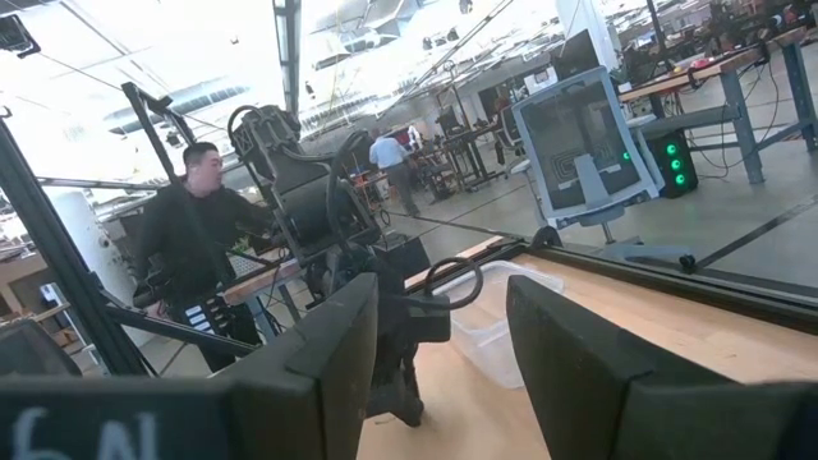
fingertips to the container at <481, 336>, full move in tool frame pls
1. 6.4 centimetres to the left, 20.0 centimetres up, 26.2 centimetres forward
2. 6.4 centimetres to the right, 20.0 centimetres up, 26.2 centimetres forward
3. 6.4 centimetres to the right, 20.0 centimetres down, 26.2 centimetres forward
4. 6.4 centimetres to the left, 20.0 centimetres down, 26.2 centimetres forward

3

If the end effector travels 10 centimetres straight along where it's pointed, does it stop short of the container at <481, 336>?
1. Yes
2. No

1

